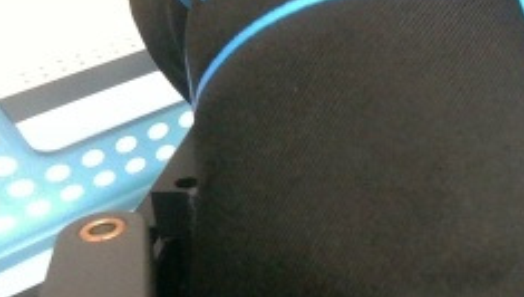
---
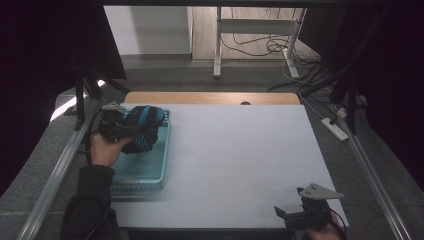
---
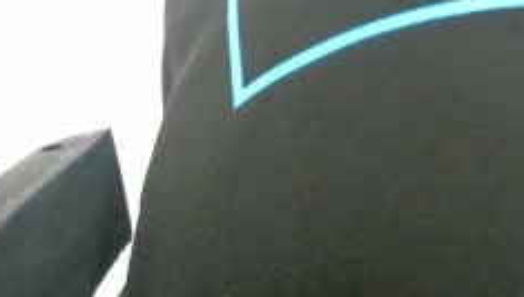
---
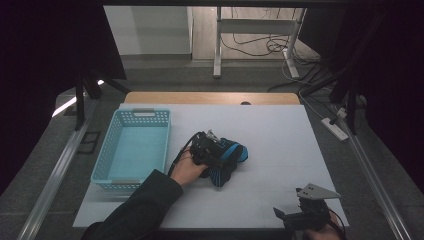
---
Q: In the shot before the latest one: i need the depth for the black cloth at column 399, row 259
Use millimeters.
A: About 45 mm from the camera.
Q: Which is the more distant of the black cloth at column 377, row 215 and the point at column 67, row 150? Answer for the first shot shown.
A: Looks like the point at column 67, row 150.
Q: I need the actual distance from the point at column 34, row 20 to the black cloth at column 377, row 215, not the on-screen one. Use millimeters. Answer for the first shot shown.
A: Looks like 310 mm.
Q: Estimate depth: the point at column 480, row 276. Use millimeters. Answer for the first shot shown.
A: The point at column 480, row 276 sits about 57 mm away.
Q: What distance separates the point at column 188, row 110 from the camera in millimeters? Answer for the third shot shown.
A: Its depth is about 66 mm.
